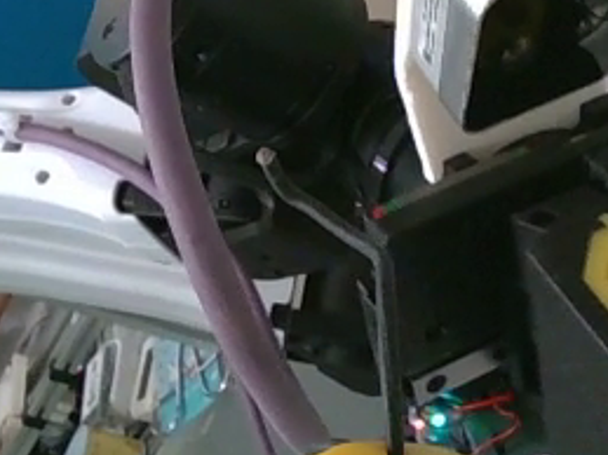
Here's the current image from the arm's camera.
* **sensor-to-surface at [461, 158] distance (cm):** 21.3
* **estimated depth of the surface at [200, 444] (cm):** 85.6
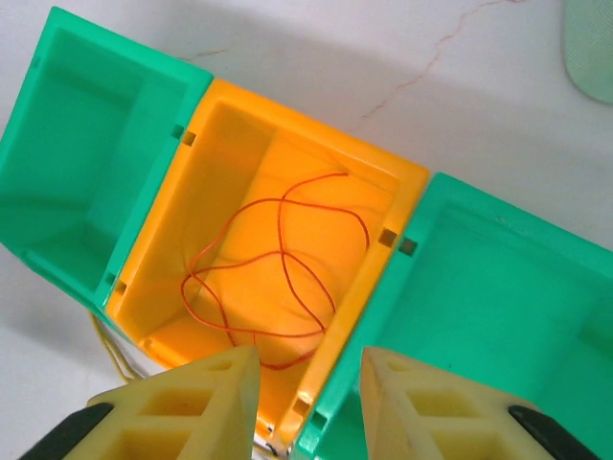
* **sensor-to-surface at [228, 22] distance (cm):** 27.8
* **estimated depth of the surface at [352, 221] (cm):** 24.5
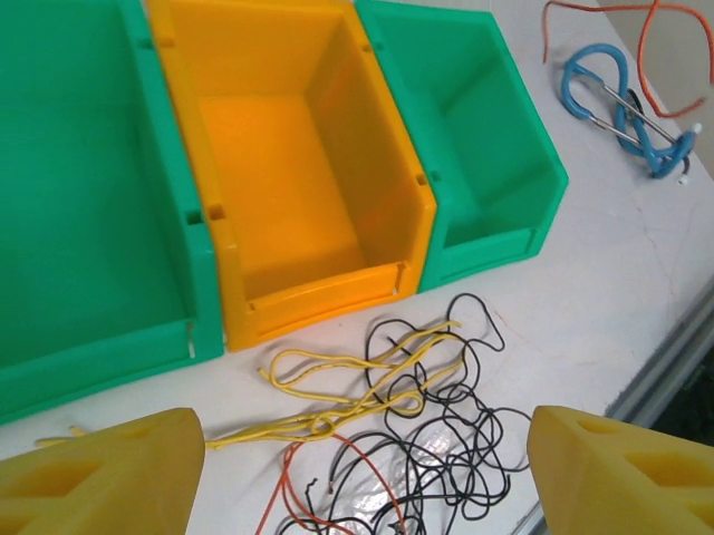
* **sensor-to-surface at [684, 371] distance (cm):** 40.9
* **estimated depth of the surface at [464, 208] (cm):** 35.2
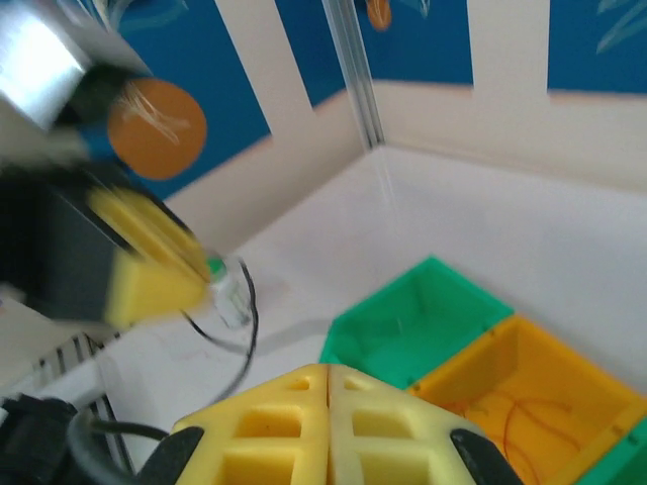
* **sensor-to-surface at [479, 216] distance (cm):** 61.2
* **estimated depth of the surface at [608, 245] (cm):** 49.5
